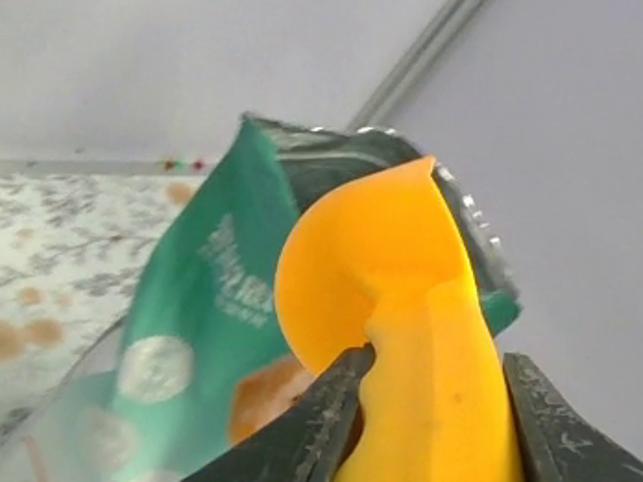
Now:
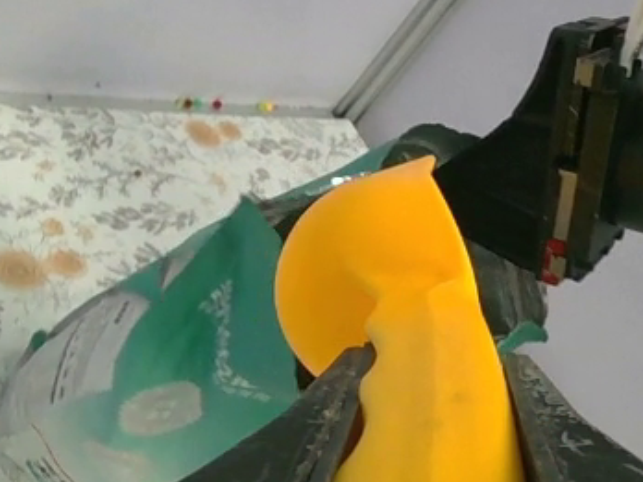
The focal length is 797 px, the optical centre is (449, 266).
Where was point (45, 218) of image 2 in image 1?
[23, 288]
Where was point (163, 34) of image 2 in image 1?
[144, 101]
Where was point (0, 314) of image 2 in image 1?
out of view
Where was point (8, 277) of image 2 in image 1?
out of view
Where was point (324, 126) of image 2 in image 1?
hidden
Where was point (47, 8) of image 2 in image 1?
[28, 80]
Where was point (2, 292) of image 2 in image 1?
out of view
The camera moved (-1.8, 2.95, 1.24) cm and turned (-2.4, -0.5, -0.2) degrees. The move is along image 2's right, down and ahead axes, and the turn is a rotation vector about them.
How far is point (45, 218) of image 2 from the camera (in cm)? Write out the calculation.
In image 1: (23, 288)
Lens distortion: small
Without the rotation = (23, 288) rotated by (2.4, 0.5, 0.2) degrees = (32, 253)
Disparity in y = 253 - 218 = 35 px
Pixels from centre = 253 - 266 = -13 px
Depth = (focal length × move down - pixels from centre × move ahead) / disparity = (797 × 2.95 - (-13) × 1.24) / 35 = (2351.15 - (-16.12)) / 35 = 2367.27 / 35 = 67.6 cm
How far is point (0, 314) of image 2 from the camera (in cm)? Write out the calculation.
In image 1: out of view, so can't triangulate
Depth ≈ 59.6 cm
